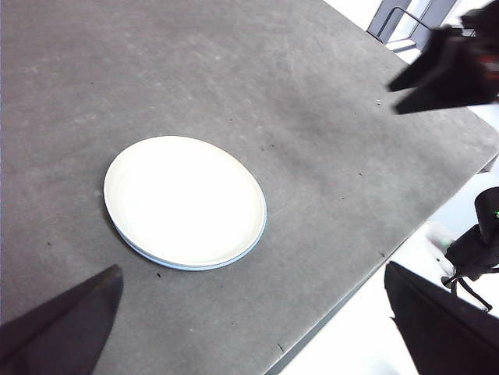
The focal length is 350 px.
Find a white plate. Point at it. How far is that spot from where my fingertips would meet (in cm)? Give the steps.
Where the fingertips would meet: pixel (258, 273), depth ~ 12.3 cm
White plate: pixel (185, 199), depth ~ 47.5 cm
Ahead = object depth - fingertip depth = 47.5 - 12.3 = 35.2 cm
Right of the fingertips ~ -9.5 cm
Down from the fingertips ~ -1.4 cm
Distance = sqrt(ahead**2 + right**2 + down**2) = sqrt(35.2**2 + (-9.5)**2 + (-1.4)**2) = 36.5 cm
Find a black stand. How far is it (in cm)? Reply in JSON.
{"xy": [475, 250], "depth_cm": 51.2}
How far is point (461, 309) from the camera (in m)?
0.087
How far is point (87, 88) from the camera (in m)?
0.567
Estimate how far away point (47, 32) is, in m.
0.626
